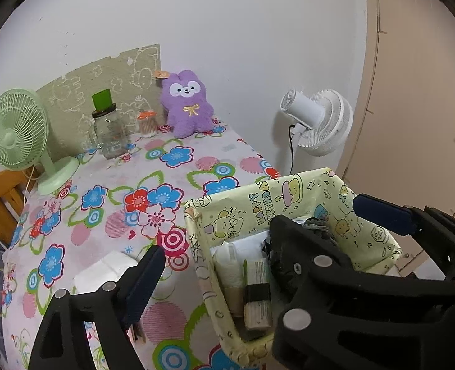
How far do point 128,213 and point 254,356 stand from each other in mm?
306

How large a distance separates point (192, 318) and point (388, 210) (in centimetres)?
22.6

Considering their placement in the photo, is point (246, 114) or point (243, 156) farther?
point (246, 114)

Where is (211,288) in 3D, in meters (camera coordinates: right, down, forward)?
(-0.013, 0.075, 0.125)

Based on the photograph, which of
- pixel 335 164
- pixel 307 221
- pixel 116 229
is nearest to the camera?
pixel 307 221

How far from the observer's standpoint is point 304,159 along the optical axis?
1.064 meters

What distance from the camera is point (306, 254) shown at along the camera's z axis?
2.91 inches

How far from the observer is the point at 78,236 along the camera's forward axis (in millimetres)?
267

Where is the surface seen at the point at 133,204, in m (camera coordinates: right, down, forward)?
(-0.178, 0.035, 0.328)

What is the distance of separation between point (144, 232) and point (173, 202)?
3.05 inches

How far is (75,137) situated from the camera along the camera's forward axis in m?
0.478

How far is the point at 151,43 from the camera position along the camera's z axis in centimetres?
43.1

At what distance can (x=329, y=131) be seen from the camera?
586mm

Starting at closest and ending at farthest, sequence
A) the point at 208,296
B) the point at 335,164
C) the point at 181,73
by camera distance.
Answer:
the point at 208,296, the point at 181,73, the point at 335,164

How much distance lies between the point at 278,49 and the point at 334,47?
354 millimetres

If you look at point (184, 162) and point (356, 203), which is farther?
point (184, 162)

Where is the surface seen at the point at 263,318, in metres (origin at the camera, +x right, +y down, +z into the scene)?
(0.030, 0.114, 0.133)

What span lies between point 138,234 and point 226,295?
17.8cm

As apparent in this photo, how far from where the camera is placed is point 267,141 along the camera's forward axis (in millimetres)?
863

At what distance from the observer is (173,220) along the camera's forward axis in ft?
0.980

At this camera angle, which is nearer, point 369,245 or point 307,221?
point 369,245

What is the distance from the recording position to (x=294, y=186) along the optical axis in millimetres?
225

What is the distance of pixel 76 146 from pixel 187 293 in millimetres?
615
